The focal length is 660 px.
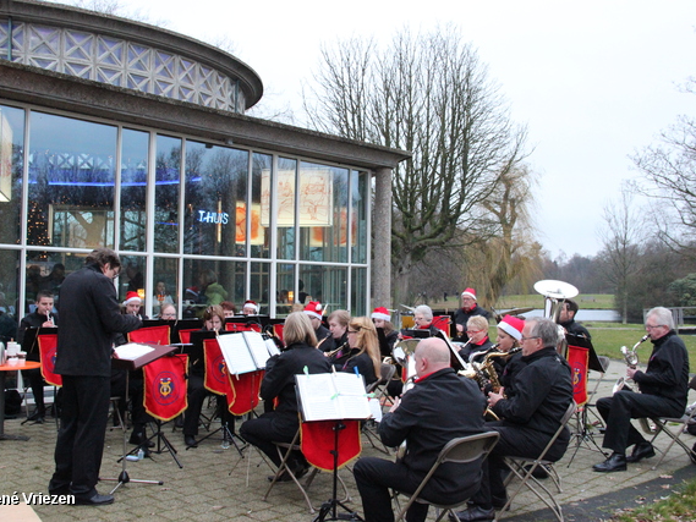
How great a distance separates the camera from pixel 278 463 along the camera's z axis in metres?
5.77

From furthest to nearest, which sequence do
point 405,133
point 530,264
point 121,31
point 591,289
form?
point 591,289
point 530,264
point 405,133
point 121,31

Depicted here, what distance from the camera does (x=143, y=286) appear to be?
35.4 ft

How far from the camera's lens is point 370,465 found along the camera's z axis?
4.32 meters

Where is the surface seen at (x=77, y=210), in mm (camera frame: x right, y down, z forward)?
(-4135, -768, 10098)

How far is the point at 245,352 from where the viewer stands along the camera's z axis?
6.47 meters

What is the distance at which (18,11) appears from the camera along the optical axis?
1178 centimetres

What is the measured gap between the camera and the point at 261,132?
12.0m

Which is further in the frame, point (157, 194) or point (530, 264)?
point (530, 264)

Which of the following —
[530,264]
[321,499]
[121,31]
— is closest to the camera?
[321,499]

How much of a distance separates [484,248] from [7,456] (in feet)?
76.1

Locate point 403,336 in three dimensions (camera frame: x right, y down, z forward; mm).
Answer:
(718, 988, 8601)

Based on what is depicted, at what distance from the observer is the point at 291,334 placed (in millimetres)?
5625

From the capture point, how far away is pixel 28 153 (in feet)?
31.3

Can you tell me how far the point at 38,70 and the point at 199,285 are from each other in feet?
14.2

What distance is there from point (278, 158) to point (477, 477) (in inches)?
371

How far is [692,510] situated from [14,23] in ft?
41.4

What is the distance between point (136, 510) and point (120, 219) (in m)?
6.34

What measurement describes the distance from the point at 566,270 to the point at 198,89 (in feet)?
145

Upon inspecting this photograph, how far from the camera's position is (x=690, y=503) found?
216 inches

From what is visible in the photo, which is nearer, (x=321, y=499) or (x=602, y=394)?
(x=321, y=499)

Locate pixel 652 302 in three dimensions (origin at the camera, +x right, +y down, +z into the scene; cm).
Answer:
(1763, 241, 3817)
